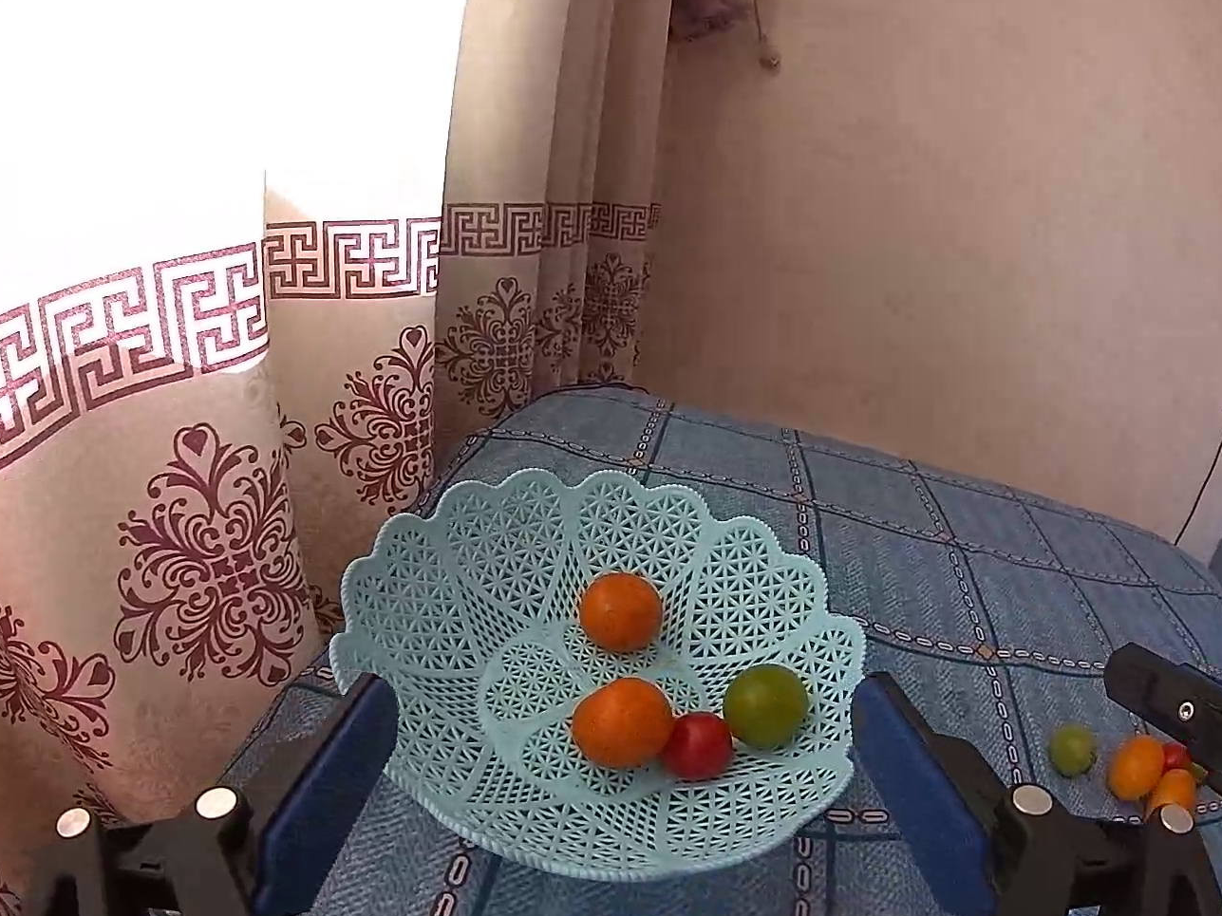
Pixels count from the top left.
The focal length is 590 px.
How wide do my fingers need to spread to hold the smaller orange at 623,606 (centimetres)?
Approx. 4 centimetres.
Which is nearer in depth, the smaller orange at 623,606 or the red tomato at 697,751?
The red tomato.
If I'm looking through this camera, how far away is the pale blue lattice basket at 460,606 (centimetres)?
Approx. 26 centimetres.
